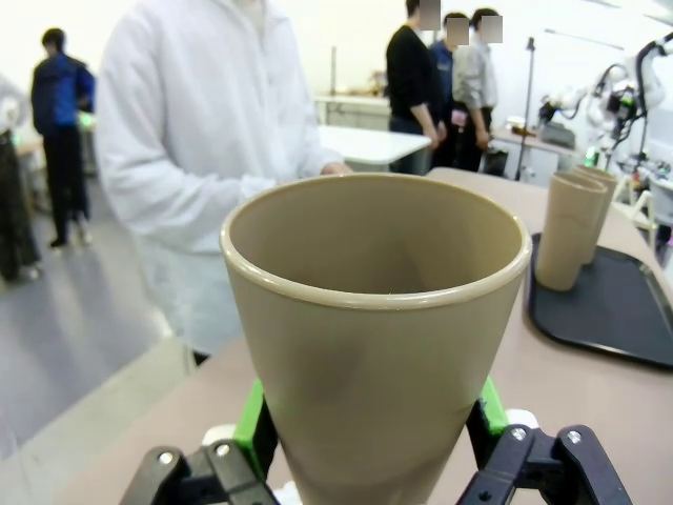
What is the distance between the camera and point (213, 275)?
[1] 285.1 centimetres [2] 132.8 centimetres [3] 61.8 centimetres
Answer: [3]
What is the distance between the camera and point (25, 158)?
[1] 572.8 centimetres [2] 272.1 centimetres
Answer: [2]
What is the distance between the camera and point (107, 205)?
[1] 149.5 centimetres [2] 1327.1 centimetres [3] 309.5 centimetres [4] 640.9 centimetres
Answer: [3]
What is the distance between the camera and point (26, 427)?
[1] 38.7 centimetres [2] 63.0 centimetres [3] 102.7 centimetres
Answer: [3]
